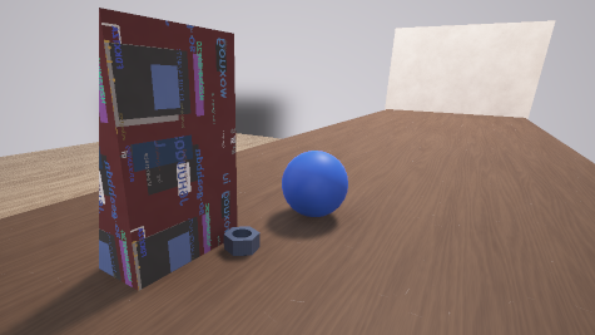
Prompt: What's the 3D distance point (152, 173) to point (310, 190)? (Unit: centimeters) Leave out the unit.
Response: 14.5

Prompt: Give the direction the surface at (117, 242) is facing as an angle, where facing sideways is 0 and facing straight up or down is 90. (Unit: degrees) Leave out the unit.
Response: 0

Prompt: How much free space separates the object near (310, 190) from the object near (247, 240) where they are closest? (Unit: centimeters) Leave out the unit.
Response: 5.6

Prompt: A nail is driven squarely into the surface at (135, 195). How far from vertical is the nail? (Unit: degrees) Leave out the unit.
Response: 90

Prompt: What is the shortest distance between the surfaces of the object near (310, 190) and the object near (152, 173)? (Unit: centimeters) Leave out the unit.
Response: 5.6

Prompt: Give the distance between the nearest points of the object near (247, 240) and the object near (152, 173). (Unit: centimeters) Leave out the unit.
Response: 0.4

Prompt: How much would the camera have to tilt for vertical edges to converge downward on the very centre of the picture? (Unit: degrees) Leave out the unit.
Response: 76

